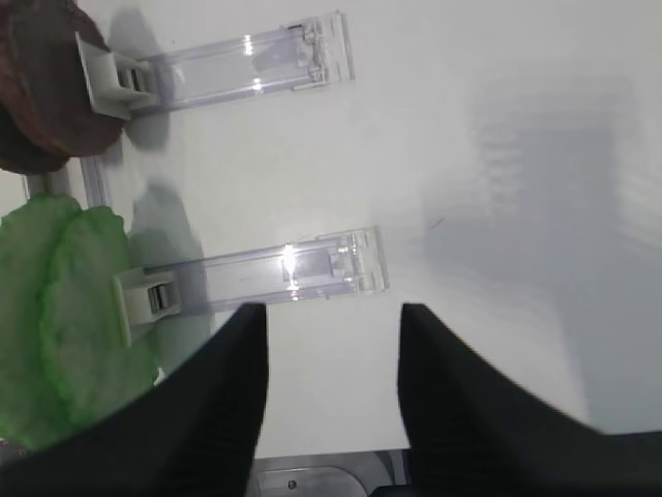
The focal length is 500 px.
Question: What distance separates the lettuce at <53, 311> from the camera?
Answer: 22.1 cm

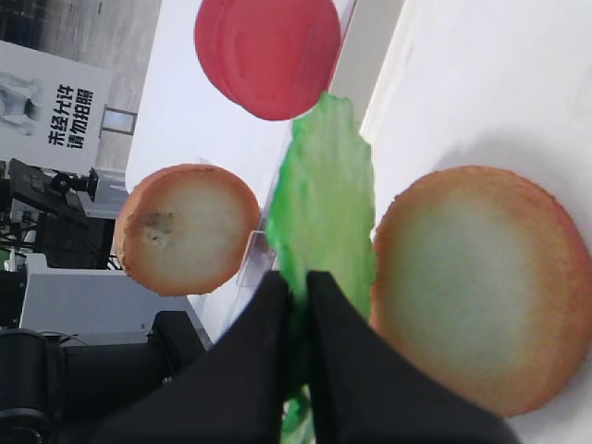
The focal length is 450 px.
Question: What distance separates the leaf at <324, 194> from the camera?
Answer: 12.7 cm

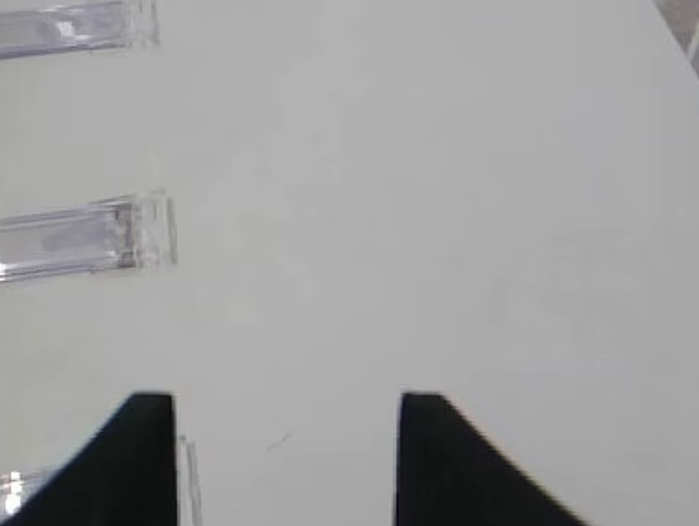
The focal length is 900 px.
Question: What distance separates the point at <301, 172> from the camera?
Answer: 42.7 cm

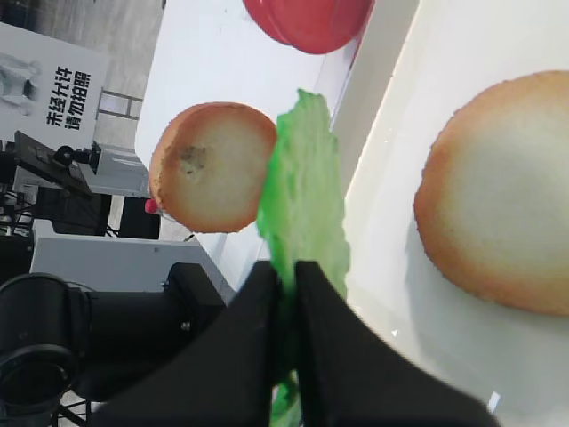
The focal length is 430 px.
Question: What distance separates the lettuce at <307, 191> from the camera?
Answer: 12.5 cm

